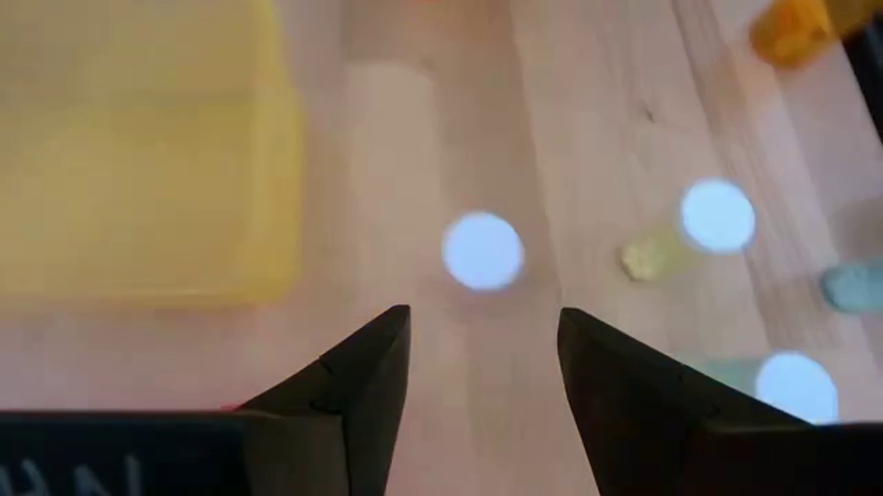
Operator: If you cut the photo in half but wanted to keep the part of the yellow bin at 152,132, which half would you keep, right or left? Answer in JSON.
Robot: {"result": "left"}
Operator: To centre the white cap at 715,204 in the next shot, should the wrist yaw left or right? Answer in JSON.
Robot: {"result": "right"}
